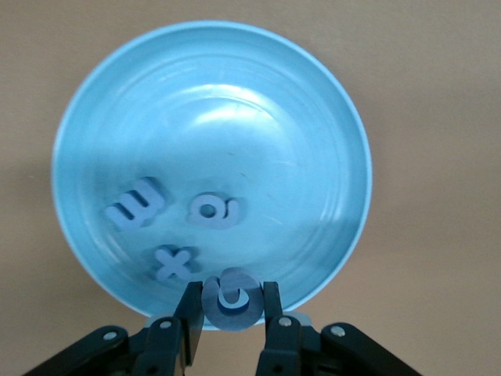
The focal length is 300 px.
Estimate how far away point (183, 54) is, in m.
0.181
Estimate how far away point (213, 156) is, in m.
0.205
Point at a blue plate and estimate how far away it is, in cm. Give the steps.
Pixel: (216, 109)
Edges: (53, 173), (370, 160)
Span in pixels = sqrt((370 - 53)^2 + (173 - 160)^2) = 317 px
True span ≈ 19.3 cm
Distance from the camera = focal length * true span / span in pixels = 300 * 19.3 / 317 = 18.3 cm
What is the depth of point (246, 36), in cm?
17.1
